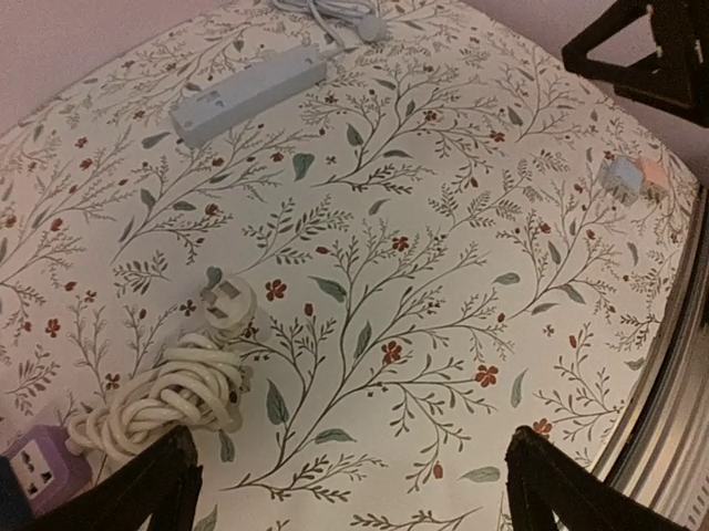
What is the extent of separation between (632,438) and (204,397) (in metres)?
0.339

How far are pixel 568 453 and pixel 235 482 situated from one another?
0.800ft

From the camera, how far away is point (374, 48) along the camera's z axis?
0.427 meters

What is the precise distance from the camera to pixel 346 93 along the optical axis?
38.0cm

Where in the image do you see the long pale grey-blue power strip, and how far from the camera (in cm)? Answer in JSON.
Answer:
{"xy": [249, 101], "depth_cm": 33.7}

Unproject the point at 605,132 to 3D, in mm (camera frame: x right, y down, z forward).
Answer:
(334, -168, 401)

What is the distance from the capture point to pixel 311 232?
0.300 metres

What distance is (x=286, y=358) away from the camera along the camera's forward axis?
254 millimetres

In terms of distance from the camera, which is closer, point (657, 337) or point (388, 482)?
point (388, 482)

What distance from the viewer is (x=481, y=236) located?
1.019 feet

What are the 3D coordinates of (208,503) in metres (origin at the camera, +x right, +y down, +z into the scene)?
(-0.095, 0.163, 0.204)

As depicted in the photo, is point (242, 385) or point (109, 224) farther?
point (109, 224)

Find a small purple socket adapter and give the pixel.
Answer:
(39, 470)

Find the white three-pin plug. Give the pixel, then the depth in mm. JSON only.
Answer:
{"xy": [227, 306], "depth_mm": 221}

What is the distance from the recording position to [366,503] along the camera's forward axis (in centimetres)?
21.2

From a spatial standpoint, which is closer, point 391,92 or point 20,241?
point 20,241

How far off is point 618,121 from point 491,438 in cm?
46.6

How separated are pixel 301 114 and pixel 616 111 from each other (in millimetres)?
448

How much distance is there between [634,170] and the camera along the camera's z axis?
1.106ft

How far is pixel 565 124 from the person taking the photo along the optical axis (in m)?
0.396
